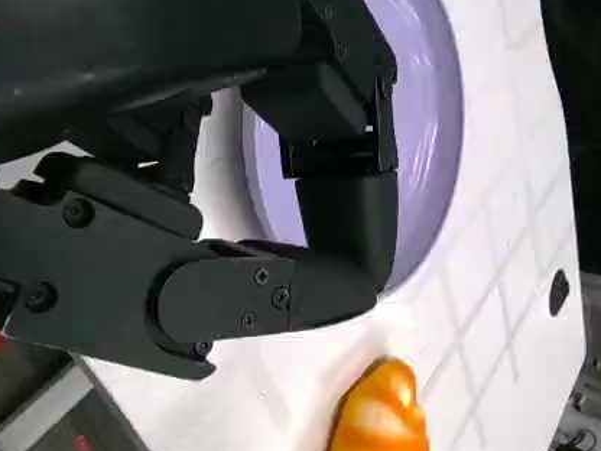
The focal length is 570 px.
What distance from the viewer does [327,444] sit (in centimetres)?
37.7

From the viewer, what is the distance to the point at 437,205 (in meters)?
0.386

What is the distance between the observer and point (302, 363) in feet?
1.134

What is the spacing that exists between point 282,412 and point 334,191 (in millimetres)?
244

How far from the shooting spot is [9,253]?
7.0 cm

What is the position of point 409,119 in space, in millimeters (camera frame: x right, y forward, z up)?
(71, 370, 70)

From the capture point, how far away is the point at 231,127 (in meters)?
0.274

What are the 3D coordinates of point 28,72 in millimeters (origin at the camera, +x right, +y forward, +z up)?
(-27, 55, 15)

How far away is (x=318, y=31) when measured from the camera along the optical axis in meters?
0.102

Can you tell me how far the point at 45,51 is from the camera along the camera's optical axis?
5.6cm

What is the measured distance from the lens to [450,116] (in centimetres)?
38.5

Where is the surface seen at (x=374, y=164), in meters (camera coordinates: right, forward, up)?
(0.016, 0.124, 0.014)

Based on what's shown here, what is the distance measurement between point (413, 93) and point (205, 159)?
0.167 metres

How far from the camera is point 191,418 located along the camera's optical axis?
0.931 feet

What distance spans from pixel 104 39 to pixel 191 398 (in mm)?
248
